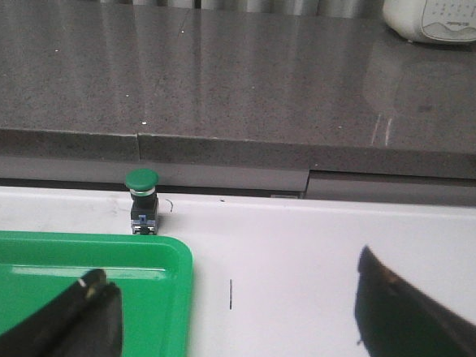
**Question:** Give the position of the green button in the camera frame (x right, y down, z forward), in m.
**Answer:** (-0.097, -0.005, 0.454)

